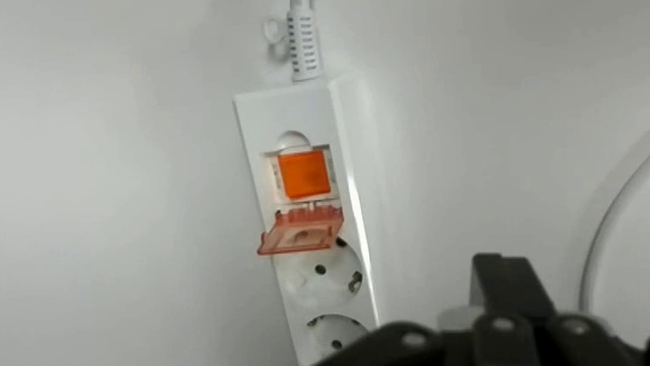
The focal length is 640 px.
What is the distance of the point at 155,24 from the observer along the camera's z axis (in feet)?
1.073

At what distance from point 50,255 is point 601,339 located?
0.339 meters

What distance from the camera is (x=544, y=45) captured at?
27.8 centimetres

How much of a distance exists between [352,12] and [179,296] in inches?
7.21

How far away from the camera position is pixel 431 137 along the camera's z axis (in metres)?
0.302

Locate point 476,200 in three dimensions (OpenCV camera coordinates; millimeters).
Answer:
(73, 8, 304)

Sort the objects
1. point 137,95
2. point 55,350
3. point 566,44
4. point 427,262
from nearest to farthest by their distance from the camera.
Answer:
point 566,44, point 427,262, point 137,95, point 55,350

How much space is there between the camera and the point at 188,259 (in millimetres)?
359

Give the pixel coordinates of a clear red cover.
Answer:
[303, 231]

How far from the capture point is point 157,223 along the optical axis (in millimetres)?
358

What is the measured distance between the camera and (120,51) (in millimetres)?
336

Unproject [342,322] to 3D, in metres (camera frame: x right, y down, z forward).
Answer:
(0.009, 0.067, 0.306)

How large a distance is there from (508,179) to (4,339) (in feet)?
1.054

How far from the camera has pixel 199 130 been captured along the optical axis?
1.101 ft

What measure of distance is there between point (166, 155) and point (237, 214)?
4.7cm

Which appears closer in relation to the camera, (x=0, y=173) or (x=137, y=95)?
(x=137, y=95)

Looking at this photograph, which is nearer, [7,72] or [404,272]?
[404,272]

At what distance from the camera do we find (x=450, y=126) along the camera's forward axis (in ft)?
0.979
